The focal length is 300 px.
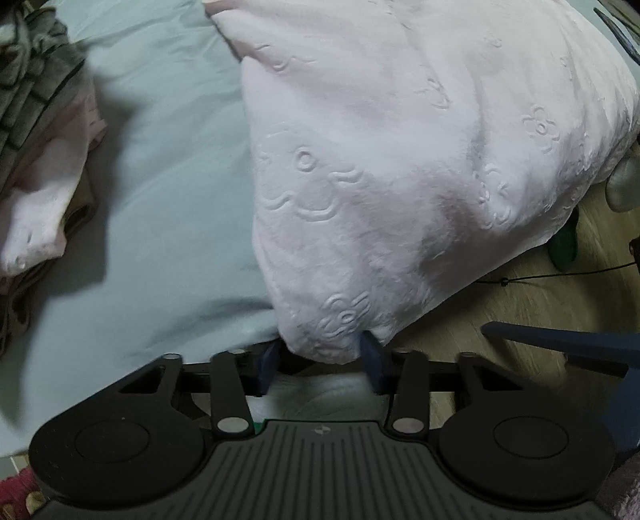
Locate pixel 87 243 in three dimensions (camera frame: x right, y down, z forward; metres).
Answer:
(-0.139, -0.015, 0.137)

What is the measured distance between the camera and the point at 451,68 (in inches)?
5.40

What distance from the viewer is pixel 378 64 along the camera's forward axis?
5.25 inches

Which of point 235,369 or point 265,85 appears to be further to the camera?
point 265,85

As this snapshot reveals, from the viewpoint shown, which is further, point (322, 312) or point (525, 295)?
point (525, 295)

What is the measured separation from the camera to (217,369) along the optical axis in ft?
0.29

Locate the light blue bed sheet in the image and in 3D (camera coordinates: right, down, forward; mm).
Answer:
[160,180], at (-88, -48, 142)

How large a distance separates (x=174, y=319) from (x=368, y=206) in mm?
106

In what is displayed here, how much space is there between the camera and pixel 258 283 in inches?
5.28

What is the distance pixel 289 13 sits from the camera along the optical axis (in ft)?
0.45

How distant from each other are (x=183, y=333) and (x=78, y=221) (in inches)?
3.84

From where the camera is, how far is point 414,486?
4.3 cm

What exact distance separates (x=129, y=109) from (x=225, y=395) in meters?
0.20

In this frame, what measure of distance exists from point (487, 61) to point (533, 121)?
5.0 cm

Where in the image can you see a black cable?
[560,274]

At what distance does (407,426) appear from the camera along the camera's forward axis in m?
0.06

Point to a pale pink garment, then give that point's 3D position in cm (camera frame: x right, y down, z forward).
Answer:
[400, 160], at (3.5, -4.8, 12.4)

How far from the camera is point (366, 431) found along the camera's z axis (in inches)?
2.35

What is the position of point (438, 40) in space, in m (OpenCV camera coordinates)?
(0.075, -0.147, 0.140)

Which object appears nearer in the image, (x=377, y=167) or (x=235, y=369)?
(x=235, y=369)
